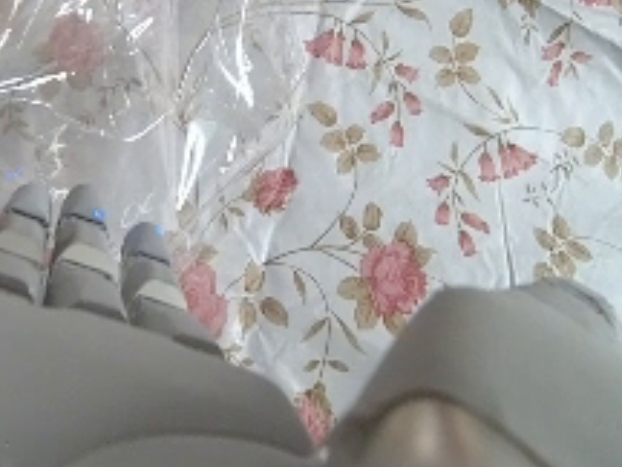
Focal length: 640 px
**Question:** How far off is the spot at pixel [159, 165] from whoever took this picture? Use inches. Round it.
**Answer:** 19

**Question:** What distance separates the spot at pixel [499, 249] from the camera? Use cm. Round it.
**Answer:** 60

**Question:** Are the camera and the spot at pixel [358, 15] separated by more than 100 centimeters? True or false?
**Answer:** False.

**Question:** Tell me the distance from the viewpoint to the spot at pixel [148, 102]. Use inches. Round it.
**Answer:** 19

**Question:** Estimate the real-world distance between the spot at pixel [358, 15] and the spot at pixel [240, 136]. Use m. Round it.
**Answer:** 0.15

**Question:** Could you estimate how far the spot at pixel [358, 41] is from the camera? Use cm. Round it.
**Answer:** 57

